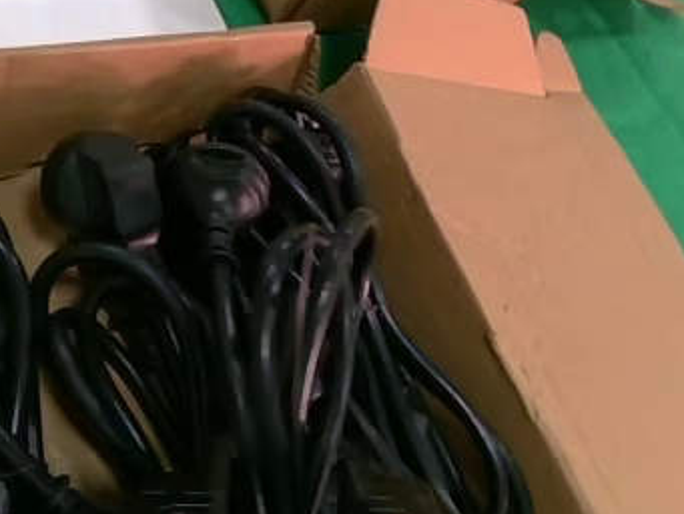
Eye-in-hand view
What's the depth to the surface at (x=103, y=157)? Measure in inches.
9.4
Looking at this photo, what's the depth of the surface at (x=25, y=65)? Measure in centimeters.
22.9
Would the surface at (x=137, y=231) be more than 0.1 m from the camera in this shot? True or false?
true
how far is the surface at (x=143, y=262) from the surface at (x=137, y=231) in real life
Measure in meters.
0.012
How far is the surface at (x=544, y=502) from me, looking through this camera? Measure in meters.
0.294
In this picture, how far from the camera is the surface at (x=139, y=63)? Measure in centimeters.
26.1
